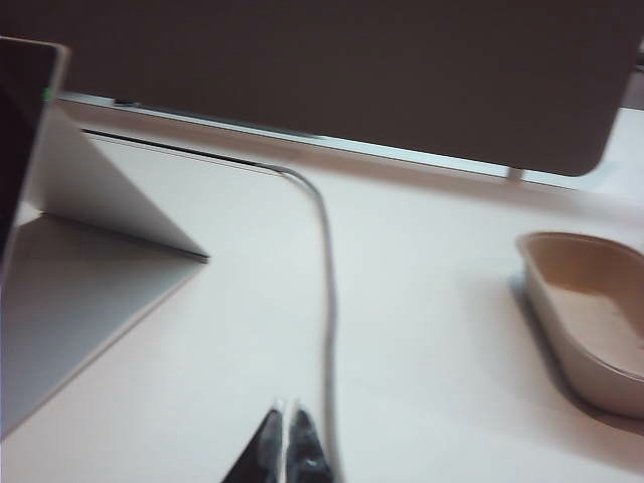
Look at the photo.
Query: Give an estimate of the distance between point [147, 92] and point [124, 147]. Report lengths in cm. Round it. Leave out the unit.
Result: 18
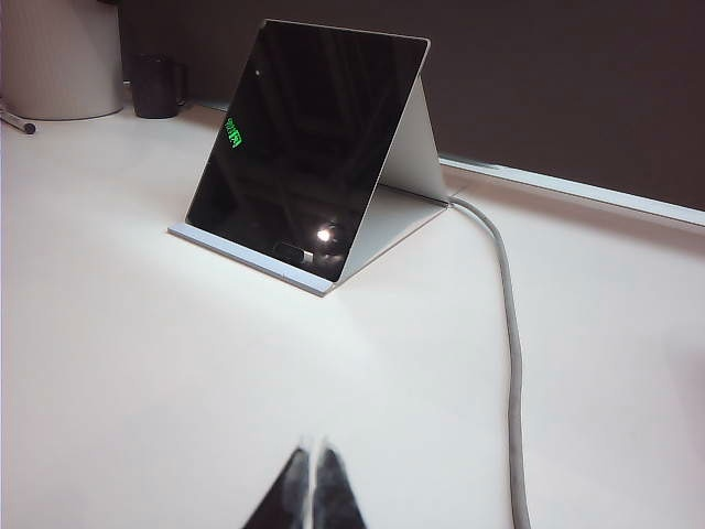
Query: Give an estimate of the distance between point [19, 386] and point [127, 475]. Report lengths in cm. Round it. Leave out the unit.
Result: 10
